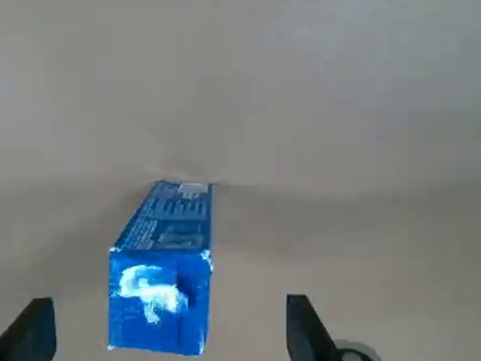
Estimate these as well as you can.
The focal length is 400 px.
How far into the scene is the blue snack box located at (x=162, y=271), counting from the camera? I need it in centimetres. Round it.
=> 21 cm
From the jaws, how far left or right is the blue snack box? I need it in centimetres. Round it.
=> 1 cm to the left
